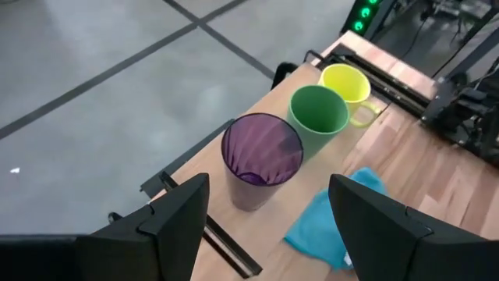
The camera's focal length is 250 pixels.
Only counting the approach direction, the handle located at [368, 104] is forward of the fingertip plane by 331 millimetres.
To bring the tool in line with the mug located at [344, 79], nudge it right.
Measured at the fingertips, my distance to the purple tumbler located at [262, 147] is 234 millimetres.
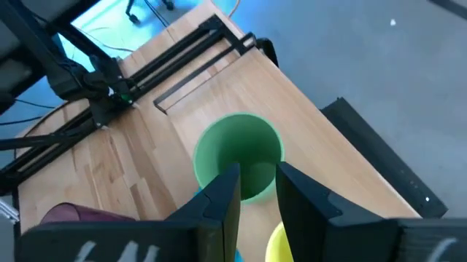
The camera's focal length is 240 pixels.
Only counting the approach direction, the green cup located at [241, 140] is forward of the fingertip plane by 151 millimetres.
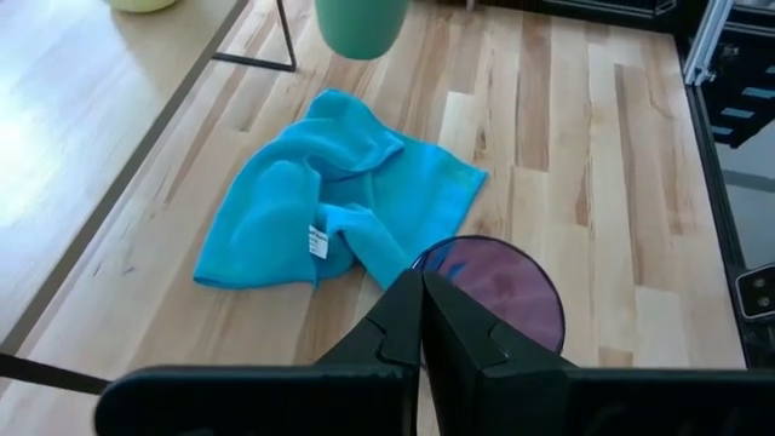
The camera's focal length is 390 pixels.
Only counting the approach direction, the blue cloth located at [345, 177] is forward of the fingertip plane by 306 millimetres.
